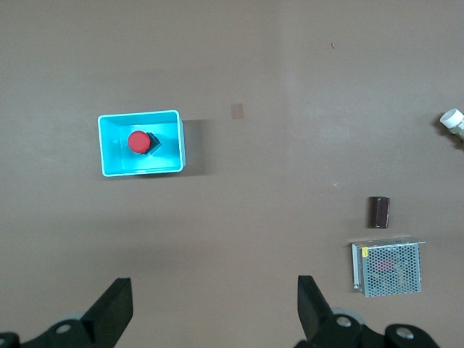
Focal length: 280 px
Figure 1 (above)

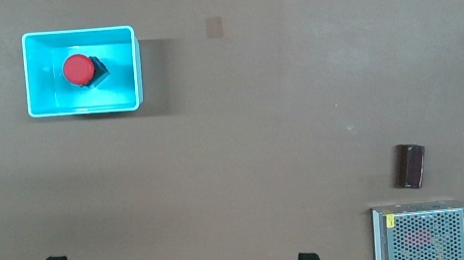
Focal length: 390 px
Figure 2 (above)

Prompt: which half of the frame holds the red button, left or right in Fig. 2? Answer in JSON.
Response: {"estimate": "left"}

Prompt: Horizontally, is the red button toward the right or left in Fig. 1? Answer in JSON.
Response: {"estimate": "left"}

